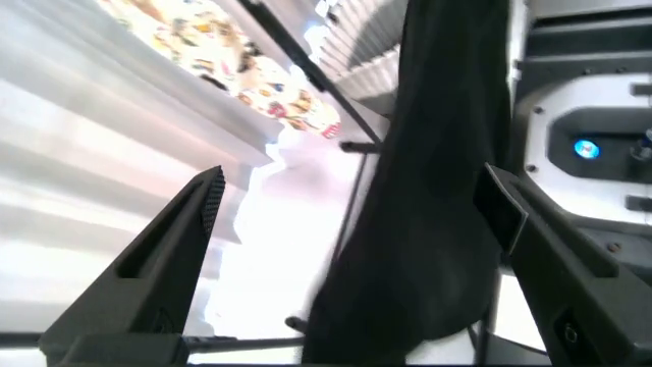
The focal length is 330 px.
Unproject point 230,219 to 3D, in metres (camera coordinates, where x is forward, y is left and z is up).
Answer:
(1.568, 0.450, -0.160)

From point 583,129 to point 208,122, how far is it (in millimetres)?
1308

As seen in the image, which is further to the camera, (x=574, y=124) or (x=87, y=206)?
(x=87, y=206)

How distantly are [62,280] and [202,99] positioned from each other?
797mm

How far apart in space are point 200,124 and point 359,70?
74.7 centimetres

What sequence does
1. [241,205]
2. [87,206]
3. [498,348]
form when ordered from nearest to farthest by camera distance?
[498,348]
[87,206]
[241,205]

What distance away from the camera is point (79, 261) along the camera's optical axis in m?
1.069

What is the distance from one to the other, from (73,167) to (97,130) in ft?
0.444

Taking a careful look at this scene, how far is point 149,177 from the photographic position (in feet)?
4.028

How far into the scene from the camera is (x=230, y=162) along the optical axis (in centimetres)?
152.6

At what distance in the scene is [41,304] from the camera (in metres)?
0.993

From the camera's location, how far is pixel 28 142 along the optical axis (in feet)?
2.999

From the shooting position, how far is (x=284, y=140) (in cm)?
160.7

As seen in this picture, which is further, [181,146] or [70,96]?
[181,146]

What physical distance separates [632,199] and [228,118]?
1.405m

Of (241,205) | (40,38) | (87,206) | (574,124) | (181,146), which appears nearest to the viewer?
(574,124)

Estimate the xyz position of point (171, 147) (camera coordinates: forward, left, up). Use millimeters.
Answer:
(1281, 601, 152)

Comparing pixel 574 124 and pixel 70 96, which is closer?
pixel 574 124

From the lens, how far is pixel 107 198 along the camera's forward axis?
1.110 meters

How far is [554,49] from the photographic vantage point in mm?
344

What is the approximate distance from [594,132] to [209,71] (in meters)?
0.616

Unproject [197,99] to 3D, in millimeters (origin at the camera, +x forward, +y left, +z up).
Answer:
(1324, 518, 350)

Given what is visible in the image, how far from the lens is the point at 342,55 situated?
113.0 cm
